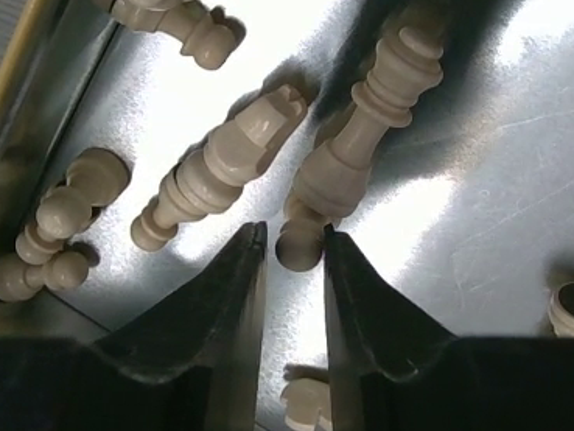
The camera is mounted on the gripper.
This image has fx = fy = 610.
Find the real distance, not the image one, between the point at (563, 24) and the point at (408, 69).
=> The distance is about 3.7 centimeters.
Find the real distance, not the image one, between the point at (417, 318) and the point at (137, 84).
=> The distance is about 10.4 centimeters.
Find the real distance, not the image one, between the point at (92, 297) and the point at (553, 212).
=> The distance is about 14.6 centimeters.
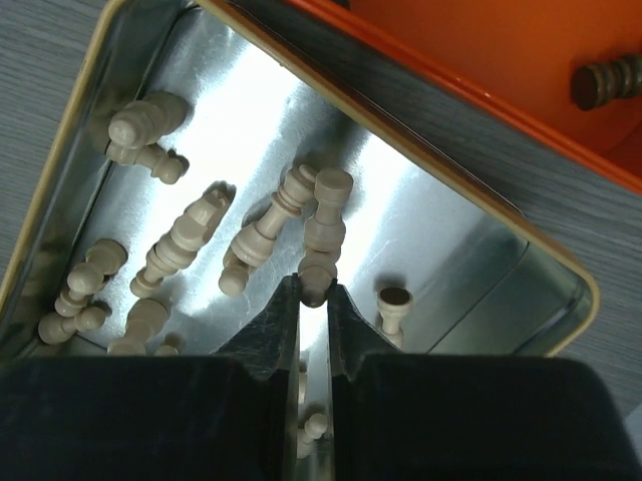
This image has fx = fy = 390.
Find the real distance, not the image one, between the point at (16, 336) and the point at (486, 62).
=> The distance is about 22.7 centimeters.
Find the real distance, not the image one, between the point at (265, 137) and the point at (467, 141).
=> The distance is about 8.7 centimeters.
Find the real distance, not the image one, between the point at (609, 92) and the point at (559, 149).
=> The distance is about 5.0 centimeters.
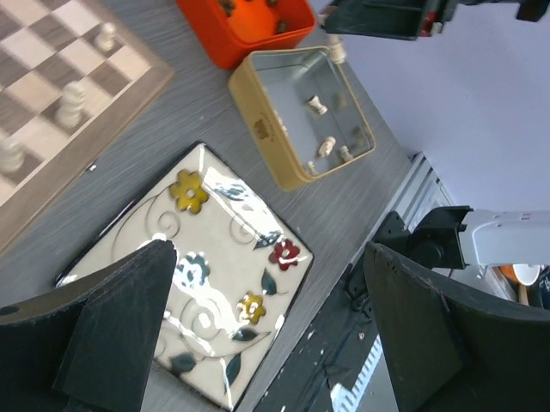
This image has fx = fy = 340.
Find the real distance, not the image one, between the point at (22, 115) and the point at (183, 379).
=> The distance is about 27.0 centimeters.
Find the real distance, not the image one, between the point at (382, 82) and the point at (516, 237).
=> The distance is about 42.9 centimeters.
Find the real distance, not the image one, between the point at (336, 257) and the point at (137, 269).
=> The distance is about 41.4 centimeters.
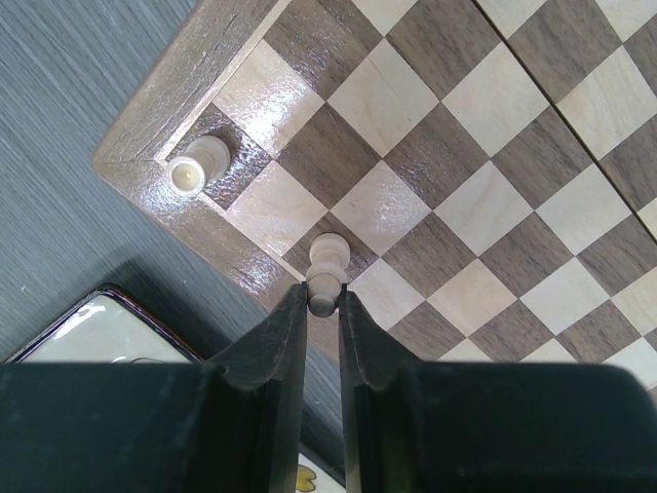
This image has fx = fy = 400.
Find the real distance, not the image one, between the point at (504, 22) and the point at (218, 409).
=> The distance is about 15.3 centimeters.
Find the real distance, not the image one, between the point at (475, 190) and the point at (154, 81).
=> The distance is about 13.0 centimeters.
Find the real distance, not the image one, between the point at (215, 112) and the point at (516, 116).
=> The distance is about 11.3 centimeters.
